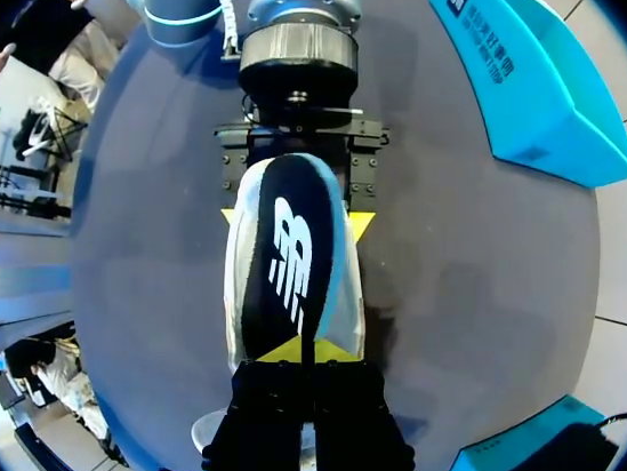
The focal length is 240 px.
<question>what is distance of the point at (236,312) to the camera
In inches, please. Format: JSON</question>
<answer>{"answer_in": 5.5}</answer>
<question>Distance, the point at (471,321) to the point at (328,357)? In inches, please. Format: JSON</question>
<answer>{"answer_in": 8.3}</answer>
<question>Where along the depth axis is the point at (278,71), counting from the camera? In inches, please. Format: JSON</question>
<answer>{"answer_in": 3.8}</answer>
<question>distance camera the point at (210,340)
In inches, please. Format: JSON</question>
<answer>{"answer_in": 9.0}</answer>
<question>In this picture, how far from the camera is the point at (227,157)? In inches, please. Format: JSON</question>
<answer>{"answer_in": 6.8}</answer>
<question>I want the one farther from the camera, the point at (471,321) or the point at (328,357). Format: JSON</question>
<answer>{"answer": "point at (471,321)"}</answer>
